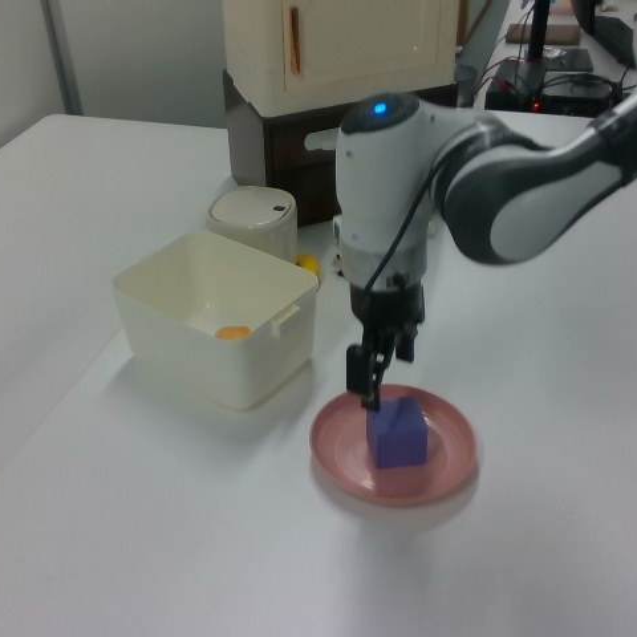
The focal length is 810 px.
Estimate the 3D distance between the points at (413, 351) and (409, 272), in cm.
18.3
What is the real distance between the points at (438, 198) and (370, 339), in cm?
18.2
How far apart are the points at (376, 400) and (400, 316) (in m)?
0.11
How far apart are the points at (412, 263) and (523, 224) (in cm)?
13.9
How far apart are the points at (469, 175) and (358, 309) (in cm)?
20.2
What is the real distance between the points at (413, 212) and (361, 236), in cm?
5.3
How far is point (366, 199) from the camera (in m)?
0.73
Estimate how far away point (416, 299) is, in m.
0.83
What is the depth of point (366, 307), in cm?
82.7
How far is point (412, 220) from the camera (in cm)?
75.7
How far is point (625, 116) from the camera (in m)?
0.66
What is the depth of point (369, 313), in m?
0.83
